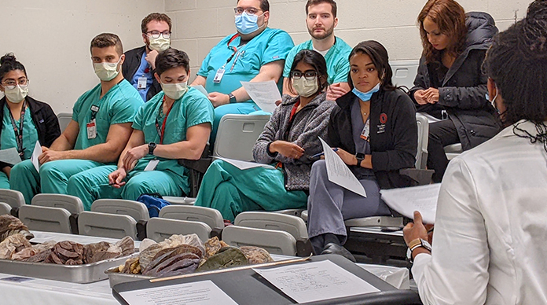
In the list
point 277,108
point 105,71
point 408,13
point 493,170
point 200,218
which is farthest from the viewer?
point 408,13

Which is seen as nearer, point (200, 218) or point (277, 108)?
point (200, 218)

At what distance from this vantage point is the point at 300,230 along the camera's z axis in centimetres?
295

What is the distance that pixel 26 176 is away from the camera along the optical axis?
426cm

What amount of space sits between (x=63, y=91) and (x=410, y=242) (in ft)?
14.5

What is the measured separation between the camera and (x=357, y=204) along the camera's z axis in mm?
3185

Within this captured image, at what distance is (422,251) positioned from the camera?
4.65 ft

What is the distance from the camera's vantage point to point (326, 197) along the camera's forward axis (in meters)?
3.13

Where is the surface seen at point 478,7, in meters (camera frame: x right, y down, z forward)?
(1.44, -1.02, 4.95)

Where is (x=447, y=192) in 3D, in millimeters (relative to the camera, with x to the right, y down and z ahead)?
(315, 74, 1272)

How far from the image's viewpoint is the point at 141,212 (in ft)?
10.5

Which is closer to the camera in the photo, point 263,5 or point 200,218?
point 200,218

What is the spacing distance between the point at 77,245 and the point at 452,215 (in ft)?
3.16

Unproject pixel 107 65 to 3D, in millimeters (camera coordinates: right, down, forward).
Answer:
(-1067, -558, 4366)

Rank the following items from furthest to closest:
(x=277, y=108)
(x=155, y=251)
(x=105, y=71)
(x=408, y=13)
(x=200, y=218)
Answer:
(x=408, y=13), (x=105, y=71), (x=277, y=108), (x=200, y=218), (x=155, y=251)

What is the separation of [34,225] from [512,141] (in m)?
2.65

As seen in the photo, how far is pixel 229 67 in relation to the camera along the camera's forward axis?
16.0 ft

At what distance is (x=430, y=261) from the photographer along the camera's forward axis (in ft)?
4.33

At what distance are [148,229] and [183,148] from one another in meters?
1.06

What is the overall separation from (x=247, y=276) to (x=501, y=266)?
0.48 metres

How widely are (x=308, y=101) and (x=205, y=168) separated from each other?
778 millimetres

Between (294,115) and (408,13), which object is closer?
(294,115)

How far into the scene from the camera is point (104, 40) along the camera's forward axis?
174 inches
